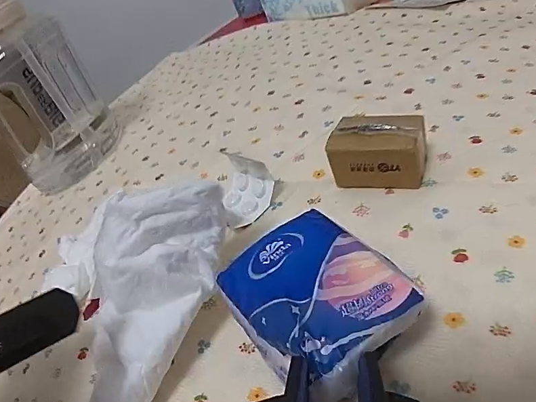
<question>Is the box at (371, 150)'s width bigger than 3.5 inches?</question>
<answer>no</answer>
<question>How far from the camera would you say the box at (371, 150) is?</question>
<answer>around 8 inches</answer>
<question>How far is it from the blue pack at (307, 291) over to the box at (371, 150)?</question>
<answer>around 4 inches</answer>
